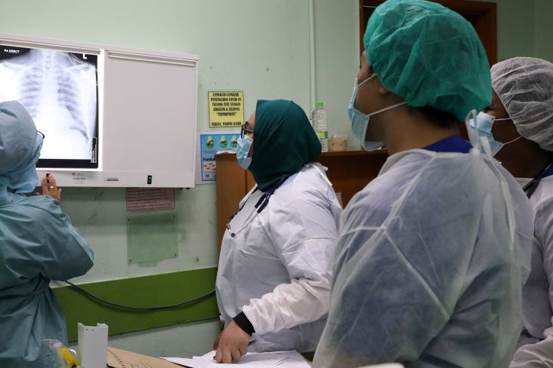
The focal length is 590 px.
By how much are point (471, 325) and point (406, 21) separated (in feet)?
1.69

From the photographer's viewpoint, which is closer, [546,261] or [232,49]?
[546,261]

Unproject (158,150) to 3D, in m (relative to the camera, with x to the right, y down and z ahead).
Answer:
(-0.50, -0.14, 2.50)

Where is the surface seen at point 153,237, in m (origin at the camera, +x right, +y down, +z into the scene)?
(-0.55, 0.24, 2.61)

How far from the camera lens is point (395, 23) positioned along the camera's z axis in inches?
40.8

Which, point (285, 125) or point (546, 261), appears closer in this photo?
point (546, 261)

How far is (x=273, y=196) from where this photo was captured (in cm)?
183

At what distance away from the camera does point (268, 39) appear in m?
2.87

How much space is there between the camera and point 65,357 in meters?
1.24

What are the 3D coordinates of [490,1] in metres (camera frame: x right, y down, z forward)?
(1.26, -1.08, 3.57)

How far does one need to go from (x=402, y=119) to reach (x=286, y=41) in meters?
1.98

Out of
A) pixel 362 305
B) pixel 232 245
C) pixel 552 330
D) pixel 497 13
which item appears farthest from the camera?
pixel 497 13

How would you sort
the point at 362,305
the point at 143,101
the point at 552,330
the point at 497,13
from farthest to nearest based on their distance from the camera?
the point at 497,13 > the point at 143,101 > the point at 552,330 > the point at 362,305

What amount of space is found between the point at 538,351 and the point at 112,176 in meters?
1.68

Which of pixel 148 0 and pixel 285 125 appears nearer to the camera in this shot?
pixel 285 125

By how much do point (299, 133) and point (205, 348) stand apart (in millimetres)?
1273

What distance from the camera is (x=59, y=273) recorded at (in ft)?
6.29

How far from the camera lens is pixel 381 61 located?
103 centimetres

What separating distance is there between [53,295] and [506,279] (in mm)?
1589

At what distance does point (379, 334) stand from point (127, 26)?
202 centimetres

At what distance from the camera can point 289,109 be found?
78.5 inches

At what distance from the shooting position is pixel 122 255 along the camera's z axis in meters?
2.53

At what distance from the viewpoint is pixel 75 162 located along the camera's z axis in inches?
90.3
